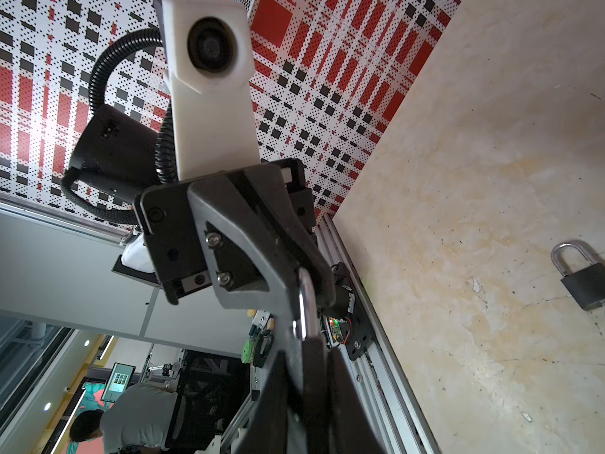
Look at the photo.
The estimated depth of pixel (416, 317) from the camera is 38.5 cm.
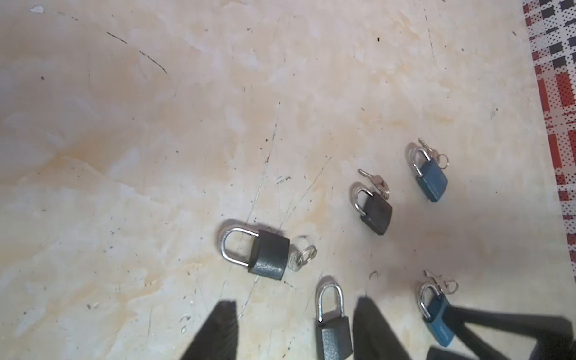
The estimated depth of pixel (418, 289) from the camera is 36.8 cm.
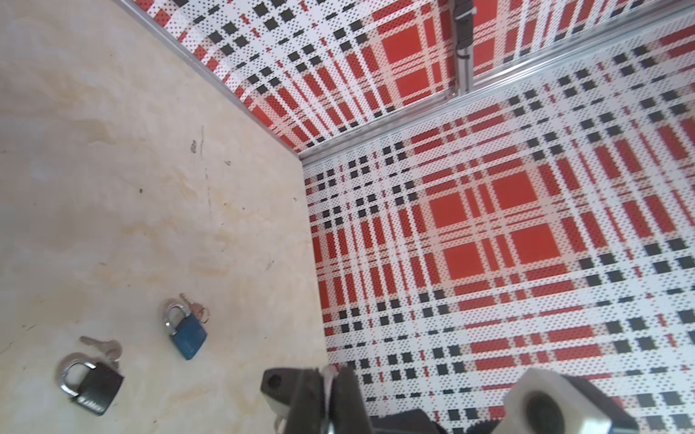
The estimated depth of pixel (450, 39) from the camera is 63.1 cm.
